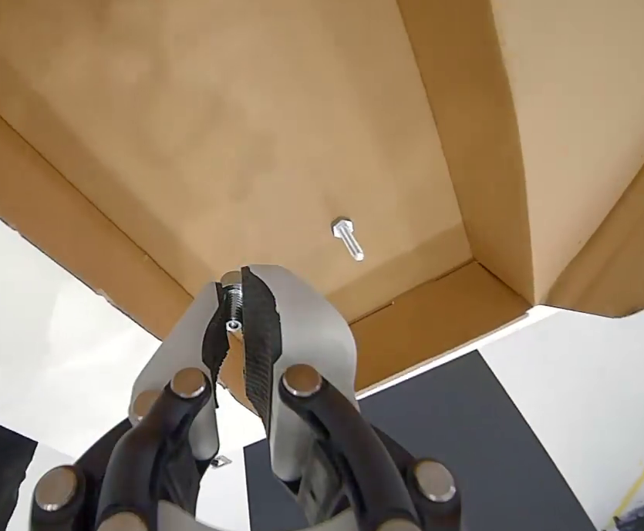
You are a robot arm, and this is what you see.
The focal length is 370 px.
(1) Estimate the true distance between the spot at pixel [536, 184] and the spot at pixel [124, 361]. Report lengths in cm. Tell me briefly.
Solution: Looks like 32.7 centimeters.
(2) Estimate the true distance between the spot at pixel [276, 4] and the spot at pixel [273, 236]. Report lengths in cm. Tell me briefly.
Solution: Looks like 13.2 centimeters.
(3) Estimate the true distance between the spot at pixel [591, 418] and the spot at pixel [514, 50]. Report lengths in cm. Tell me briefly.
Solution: Looks like 301.6 centimeters.
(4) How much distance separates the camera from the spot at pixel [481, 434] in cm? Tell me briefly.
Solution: Looks like 88.9 centimeters.
